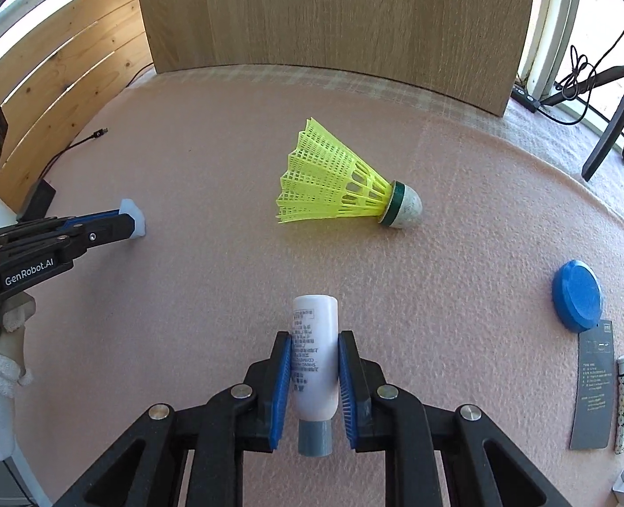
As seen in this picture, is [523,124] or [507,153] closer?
[507,153]

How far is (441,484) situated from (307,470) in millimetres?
73

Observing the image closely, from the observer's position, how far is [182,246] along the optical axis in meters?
0.178

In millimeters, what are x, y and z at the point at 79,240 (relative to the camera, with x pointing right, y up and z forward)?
(-154, 11, 131)

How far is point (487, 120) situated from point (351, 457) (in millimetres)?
301

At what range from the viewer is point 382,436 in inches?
2.45

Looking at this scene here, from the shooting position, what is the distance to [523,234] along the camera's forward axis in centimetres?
14.9

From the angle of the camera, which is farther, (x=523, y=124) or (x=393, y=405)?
(x=523, y=124)

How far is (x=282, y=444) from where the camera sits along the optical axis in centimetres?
11.5

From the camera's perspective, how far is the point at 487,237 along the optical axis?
152 millimetres

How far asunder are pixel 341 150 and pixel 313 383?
0.369 feet

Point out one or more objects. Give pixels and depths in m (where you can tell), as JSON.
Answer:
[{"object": "grey card", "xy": [592, 387]}, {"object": "blue disc", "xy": [576, 296]}, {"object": "yellow shuttlecock", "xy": [335, 184], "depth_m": 0.136}, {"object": "white bottle", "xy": [315, 360], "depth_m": 0.105}]

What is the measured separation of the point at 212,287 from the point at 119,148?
0.259 meters

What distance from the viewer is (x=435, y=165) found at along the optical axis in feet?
0.599

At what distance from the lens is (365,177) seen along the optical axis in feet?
0.458

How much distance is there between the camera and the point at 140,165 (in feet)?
0.763

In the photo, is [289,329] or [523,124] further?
[523,124]

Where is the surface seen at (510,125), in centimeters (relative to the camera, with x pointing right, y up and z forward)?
(20.4, 13.7, 20.4)
